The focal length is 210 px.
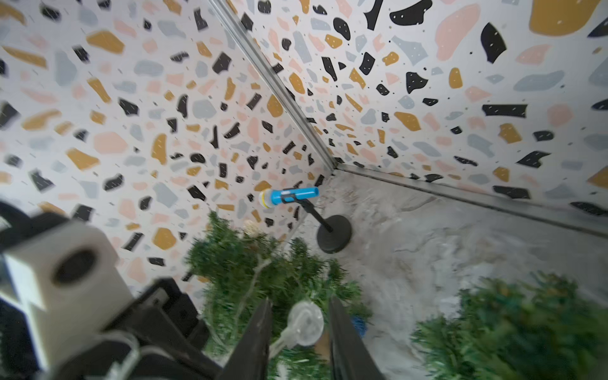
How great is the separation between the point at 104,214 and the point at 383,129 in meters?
0.729

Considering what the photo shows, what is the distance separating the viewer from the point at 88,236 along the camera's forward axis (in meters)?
0.112

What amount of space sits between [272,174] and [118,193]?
423 millimetres

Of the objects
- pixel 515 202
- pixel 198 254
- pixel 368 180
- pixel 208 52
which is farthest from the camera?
pixel 368 180

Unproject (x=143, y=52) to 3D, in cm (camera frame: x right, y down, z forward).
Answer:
(-36.9, -30.2, 50.4)

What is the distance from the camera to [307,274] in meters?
0.372

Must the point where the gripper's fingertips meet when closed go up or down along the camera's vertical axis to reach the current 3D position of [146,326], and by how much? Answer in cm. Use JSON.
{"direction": "down", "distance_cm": 3.0}

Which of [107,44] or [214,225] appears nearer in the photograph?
[214,225]

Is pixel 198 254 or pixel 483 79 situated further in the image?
pixel 483 79

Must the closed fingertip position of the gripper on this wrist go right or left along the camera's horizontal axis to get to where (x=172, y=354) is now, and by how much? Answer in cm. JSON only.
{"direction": "left", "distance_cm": 7.4}

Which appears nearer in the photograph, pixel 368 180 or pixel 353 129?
pixel 353 129

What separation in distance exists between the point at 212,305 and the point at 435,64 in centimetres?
47.6

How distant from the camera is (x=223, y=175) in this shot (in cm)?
66.5

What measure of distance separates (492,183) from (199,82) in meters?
0.735

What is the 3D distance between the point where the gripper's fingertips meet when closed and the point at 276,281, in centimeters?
22.2

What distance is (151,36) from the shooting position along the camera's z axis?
504 millimetres

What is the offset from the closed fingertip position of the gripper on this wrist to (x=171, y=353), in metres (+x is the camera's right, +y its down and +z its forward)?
(-0.074, 0.038, 0.028)

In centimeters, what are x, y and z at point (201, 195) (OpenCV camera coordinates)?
(-29.6, 1.9, 64.3)

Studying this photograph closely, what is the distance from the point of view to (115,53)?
0.481m

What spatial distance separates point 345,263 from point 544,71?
1.557 feet

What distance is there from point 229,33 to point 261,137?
27.5cm

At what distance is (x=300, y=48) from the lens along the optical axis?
0.503 metres

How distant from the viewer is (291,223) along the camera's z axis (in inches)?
32.81

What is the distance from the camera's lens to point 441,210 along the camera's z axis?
496 millimetres

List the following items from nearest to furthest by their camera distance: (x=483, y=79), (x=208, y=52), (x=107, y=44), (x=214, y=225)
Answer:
(x=214, y=225)
(x=483, y=79)
(x=107, y=44)
(x=208, y=52)

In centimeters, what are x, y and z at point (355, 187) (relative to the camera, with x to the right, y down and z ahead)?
(18.4, -0.3, 70.0)

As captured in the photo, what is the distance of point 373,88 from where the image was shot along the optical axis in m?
0.459
